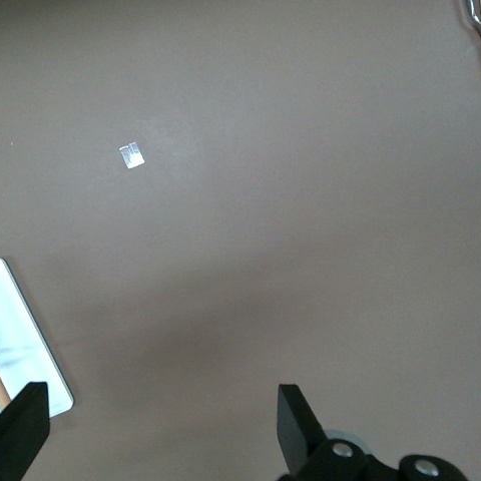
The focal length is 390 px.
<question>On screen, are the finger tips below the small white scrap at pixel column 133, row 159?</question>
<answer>Yes.</answer>
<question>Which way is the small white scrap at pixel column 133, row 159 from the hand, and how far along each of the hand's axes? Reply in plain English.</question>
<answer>Getting the fingertips onto the small white scrap at pixel column 133, row 159 requires moving 66 mm to the left, 145 mm up and 379 mm forward.</answer>
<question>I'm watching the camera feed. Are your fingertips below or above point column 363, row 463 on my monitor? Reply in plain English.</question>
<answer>The fingertips appear above point column 363, row 463 in the image.</answer>
